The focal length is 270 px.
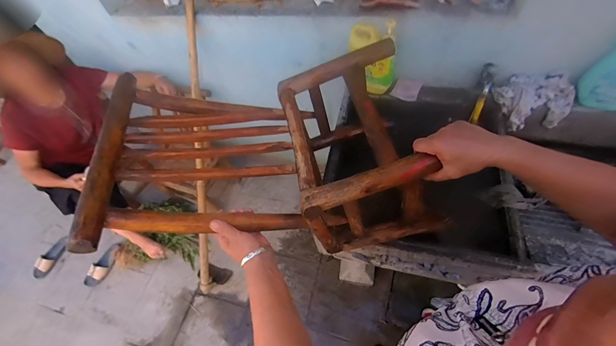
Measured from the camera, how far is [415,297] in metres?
1.244

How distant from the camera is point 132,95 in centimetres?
56.5

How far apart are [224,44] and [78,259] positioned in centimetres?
157.5

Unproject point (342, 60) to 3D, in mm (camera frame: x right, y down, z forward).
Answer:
(81, -265, 633)

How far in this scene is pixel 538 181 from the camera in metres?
0.372

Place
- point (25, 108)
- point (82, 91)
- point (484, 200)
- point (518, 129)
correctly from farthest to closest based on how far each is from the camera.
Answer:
1. point (82, 91)
2. point (25, 108)
3. point (518, 129)
4. point (484, 200)

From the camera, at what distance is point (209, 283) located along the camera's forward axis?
4.421 ft

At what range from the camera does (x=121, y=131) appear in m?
0.493

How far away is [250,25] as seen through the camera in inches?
40.22

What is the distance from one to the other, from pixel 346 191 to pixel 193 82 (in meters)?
0.902

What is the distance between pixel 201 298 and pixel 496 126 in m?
1.514

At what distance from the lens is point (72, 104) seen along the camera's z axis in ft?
4.272

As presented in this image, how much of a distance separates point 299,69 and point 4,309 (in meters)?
2.156

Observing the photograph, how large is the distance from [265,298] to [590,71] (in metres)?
0.988

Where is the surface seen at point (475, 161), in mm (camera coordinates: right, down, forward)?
(247, -17, 393)

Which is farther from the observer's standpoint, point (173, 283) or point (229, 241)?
point (173, 283)

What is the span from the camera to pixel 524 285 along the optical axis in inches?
10.80

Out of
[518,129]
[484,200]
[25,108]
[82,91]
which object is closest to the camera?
[484,200]

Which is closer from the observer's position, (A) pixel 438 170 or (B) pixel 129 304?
(A) pixel 438 170

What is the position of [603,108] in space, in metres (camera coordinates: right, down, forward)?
(0.852, -0.187, 0.770)

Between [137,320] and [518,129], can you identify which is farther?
[137,320]

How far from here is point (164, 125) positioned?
0.552 m

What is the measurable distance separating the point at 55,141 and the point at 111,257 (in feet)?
2.296
